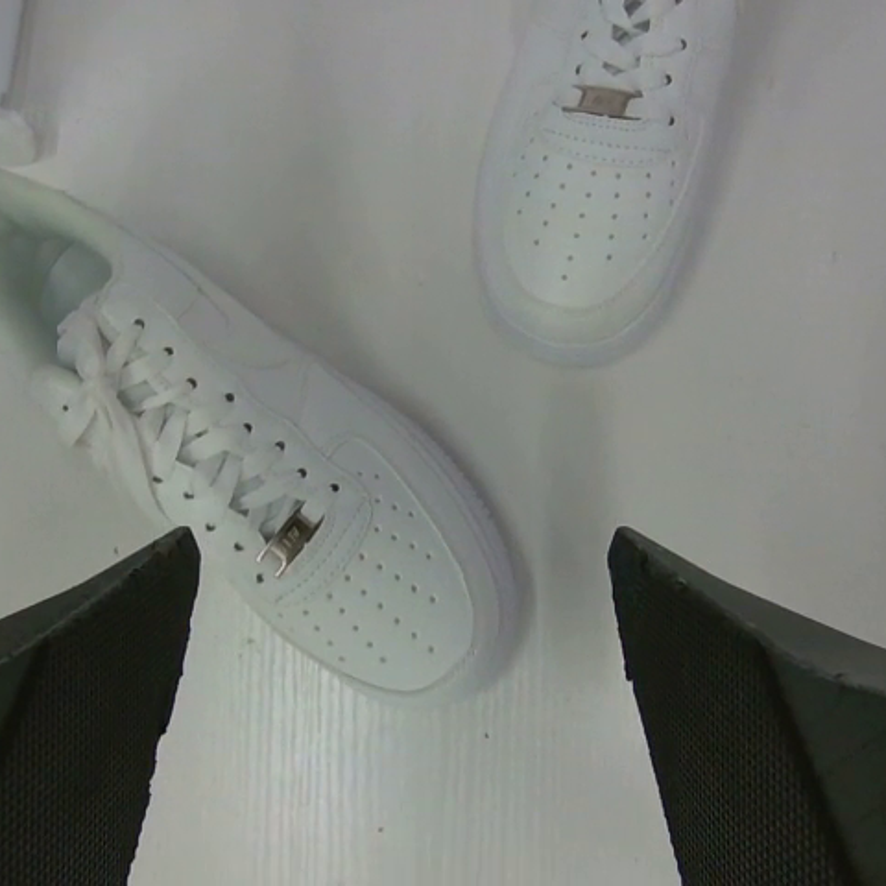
Given that the shoe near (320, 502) won't move, must the white sneaker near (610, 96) go left or right to reach it?
left

Compared to the white sneaker, which way vertically is the shoe in the image, down or up?
down

